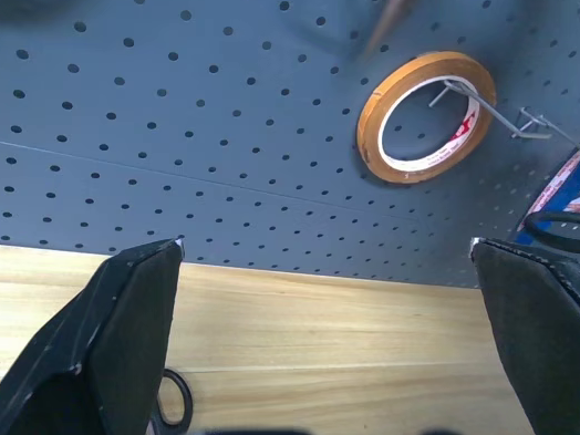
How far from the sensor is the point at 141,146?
0.280 meters

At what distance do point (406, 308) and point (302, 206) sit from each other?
19.4 cm

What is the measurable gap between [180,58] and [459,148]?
22.1 cm

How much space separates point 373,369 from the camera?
0.400 m

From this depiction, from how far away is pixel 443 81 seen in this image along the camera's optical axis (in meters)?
0.296

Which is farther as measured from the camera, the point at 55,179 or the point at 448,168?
the point at 448,168

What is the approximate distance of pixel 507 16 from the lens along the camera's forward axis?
0.902ft

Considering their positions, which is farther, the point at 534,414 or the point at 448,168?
the point at 448,168

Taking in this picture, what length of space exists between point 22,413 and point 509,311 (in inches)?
3.44

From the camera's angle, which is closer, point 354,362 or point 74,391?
point 74,391

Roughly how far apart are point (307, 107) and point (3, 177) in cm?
19.7

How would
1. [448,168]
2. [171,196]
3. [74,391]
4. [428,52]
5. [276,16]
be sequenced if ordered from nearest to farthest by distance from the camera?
[74,391] → [276,16] → [428,52] → [171,196] → [448,168]

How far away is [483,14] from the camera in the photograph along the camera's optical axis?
269 mm

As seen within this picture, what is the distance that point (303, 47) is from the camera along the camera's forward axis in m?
0.254

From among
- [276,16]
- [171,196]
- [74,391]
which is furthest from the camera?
[171,196]

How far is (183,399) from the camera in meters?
0.304

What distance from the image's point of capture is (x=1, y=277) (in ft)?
0.983

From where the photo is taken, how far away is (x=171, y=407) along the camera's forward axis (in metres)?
0.297

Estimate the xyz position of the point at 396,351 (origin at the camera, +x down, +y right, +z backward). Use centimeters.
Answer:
(13.1, 10.4, -42.7)

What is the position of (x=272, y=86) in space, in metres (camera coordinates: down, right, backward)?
(-0.081, -0.011, -0.270)

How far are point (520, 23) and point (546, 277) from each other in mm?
267

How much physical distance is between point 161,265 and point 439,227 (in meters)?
0.397

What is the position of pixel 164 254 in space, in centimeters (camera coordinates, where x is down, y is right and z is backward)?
(0.8, -2.7, -9.5)
